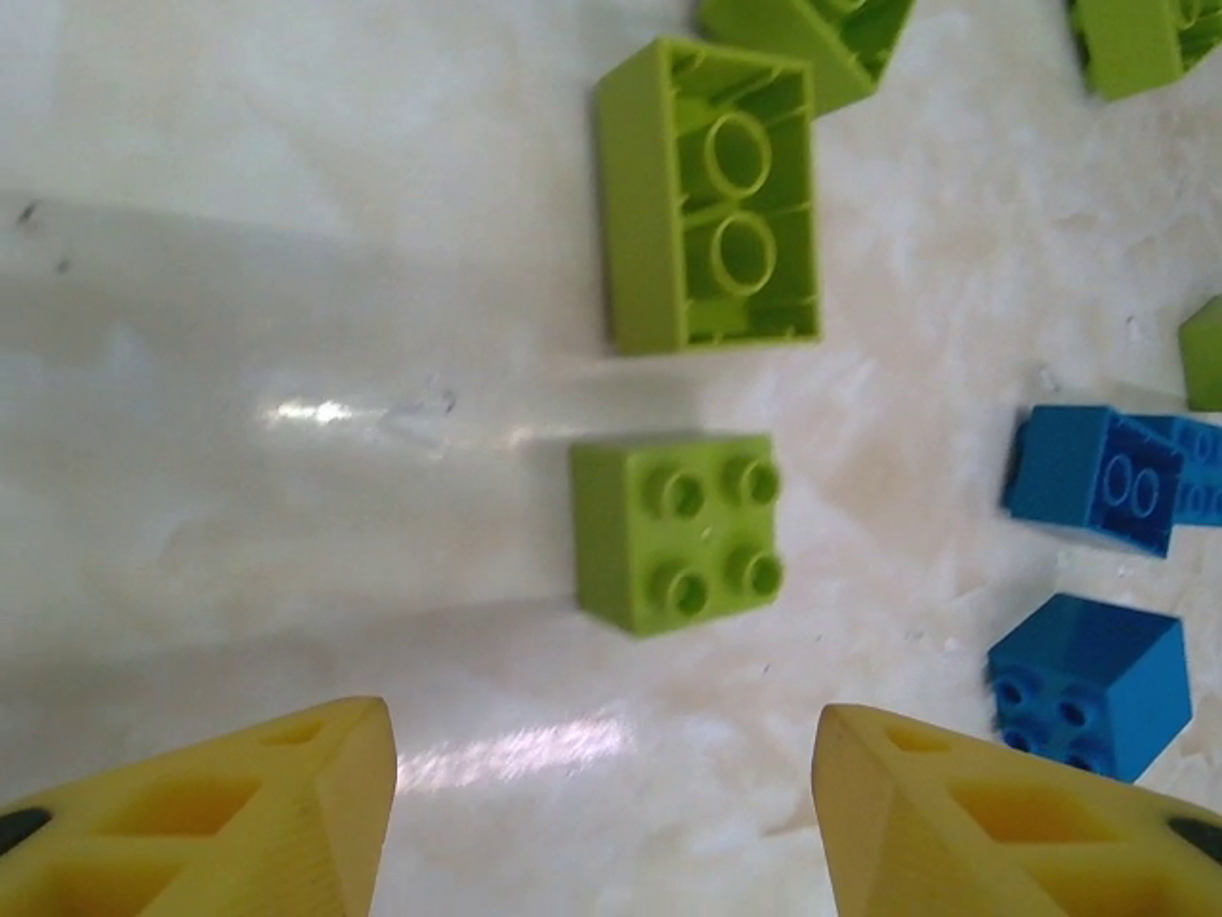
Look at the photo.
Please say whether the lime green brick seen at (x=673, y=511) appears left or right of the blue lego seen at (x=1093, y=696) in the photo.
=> left
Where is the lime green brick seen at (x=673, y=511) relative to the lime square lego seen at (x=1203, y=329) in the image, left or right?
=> left
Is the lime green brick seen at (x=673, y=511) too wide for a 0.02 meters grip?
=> yes
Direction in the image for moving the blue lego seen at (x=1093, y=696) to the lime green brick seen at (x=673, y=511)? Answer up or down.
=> up
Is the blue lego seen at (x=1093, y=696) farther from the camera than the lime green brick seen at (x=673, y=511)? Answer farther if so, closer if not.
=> farther
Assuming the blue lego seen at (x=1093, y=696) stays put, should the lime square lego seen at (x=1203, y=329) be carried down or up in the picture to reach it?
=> down
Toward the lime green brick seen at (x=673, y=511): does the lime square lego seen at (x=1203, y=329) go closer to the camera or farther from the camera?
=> closer
